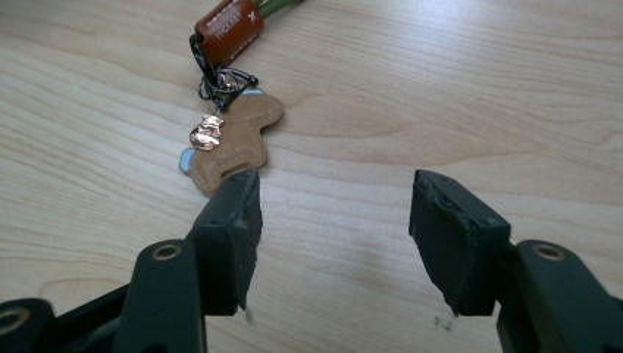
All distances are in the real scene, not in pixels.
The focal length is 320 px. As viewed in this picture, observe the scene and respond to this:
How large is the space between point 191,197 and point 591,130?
0.657 feet

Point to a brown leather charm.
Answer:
(235,144)

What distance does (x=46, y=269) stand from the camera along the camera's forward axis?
0.134 m

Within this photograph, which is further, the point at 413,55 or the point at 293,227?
the point at 413,55

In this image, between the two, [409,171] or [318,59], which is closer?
[409,171]

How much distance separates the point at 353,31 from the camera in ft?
0.607

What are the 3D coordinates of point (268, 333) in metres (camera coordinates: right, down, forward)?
(-0.017, 0.062, 0.125)

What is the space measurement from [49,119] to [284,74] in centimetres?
12.3

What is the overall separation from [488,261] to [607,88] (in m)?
0.170

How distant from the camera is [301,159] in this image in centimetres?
15.3

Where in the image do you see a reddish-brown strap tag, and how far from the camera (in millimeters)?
(228, 25), 162 millimeters

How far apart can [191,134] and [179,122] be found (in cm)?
1.5

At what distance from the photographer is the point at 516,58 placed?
179 millimetres

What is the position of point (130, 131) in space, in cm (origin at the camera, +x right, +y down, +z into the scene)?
(-9.1, -2.2, 15.9)

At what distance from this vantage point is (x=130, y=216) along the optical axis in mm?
143

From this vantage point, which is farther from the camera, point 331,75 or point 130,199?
point 331,75

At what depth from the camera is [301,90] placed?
0.554 feet

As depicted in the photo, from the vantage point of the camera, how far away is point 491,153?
6.12 inches

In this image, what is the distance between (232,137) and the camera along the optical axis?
15.2cm
